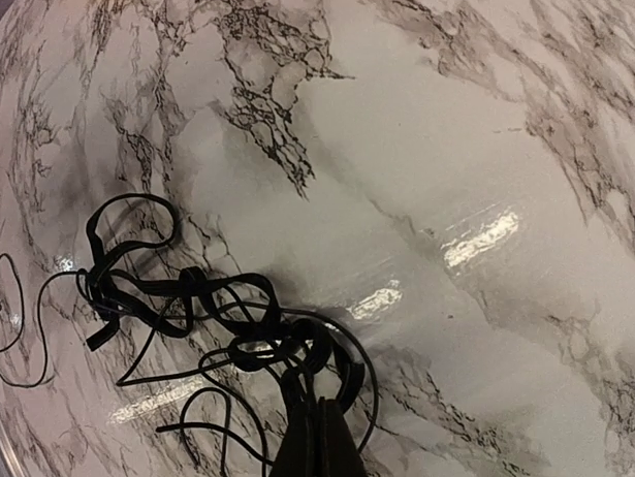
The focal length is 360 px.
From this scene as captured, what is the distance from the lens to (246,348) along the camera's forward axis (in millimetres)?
149

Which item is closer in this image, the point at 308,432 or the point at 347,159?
the point at 308,432

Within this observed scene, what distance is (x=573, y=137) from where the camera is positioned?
0.389ft

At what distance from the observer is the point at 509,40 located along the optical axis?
0.422 feet

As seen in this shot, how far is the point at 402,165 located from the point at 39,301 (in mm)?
260

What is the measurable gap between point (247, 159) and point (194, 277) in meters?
0.059

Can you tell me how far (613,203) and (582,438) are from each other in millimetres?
100

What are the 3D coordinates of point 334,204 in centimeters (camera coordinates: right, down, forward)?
(0.7, -1.4, 14.7)

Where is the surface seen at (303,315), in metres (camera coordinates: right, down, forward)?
(-0.006, 0.032, 0.147)

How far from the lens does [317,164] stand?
0.492 ft

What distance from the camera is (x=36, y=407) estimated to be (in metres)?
0.205

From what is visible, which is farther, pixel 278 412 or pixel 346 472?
pixel 278 412

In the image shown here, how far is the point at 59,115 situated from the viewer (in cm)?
21.6

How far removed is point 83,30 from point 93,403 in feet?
0.964

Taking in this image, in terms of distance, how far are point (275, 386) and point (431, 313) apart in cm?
7.4

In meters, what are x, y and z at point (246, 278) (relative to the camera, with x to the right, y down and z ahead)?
(-0.029, 0.016, 0.145)

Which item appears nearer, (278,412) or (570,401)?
(570,401)

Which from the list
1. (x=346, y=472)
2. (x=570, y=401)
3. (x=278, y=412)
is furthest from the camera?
(x=278, y=412)

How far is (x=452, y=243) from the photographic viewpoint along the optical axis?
0.432 feet

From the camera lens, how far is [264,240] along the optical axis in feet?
0.506

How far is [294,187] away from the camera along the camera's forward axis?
0.152 metres

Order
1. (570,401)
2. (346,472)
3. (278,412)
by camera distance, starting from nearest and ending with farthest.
(346,472)
(570,401)
(278,412)
